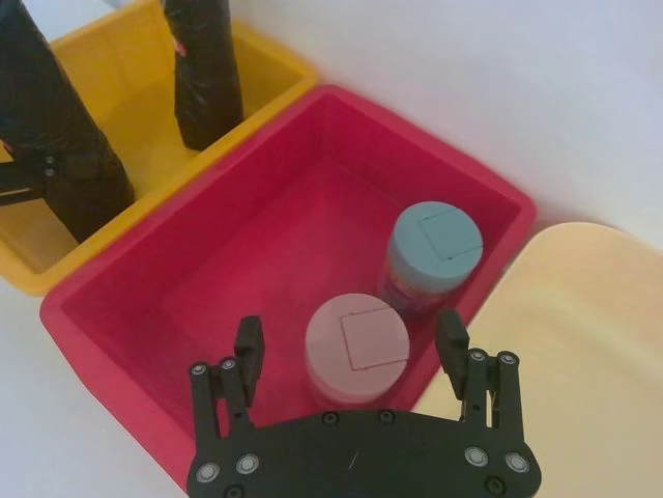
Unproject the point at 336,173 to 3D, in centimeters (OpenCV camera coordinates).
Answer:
(0.2, -6.3, 34.0)

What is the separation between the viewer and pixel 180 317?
0.275m

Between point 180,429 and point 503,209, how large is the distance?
226 mm

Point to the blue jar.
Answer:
(435,244)

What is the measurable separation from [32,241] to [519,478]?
1.092ft

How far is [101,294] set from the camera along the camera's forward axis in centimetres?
22.6

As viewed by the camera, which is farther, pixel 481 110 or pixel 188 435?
pixel 481 110

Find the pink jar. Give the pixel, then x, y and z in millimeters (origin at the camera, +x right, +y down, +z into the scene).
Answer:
(357,348), at (11, 46, 190)

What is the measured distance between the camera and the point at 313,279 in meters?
0.296

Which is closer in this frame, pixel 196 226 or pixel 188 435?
pixel 188 435

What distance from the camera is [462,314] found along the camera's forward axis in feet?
0.706

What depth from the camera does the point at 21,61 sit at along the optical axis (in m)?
0.193

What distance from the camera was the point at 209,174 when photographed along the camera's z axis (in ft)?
0.829

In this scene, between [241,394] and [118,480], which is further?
[118,480]

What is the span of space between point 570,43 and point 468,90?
2.46 inches

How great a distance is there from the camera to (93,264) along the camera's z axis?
21.7 cm

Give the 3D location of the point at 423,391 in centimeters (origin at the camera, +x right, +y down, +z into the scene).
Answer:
(4.2, 6.7, 19.1)

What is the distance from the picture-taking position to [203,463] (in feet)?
0.340

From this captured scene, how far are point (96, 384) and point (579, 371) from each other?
0.955 feet
